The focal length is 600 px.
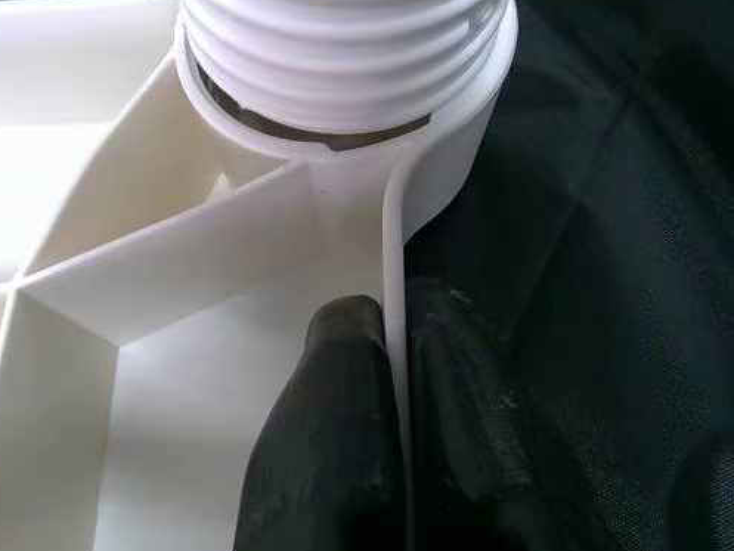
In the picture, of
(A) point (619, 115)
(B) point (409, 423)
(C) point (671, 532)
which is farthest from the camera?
(A) point (619, 115)

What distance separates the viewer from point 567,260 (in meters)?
0.130

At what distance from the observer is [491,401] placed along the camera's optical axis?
2.45 inches

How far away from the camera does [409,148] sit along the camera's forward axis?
9.6 cm

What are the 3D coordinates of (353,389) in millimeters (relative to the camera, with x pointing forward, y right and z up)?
(65, -2, -12)

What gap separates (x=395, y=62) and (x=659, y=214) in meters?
0.082

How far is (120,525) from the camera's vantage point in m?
0.122

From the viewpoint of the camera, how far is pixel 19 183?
6.28 inches

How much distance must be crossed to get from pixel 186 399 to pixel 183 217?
0.045 meters

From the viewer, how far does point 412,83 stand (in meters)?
0.084

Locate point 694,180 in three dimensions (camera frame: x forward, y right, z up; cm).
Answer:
(13.5, 7.2, 2.1)

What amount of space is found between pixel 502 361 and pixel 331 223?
0.190ft

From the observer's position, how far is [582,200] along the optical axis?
0.135 metres

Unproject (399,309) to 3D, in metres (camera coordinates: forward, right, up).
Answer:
(0.078, 0.004, -0.004)

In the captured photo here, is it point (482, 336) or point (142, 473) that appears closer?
point (482, 336)

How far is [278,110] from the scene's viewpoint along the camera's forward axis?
89 millimetres

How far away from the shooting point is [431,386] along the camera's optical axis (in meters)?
0.067

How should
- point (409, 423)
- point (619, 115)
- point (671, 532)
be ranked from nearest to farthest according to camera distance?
point (409, 423), point (671, 532), point (619, 115)

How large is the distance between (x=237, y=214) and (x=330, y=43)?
1.61 inches

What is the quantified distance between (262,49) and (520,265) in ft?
0.244

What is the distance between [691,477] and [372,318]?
7.4 centimetres

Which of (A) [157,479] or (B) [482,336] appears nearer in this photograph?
(B) [482,336]

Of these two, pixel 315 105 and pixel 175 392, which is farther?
pixel 175 392
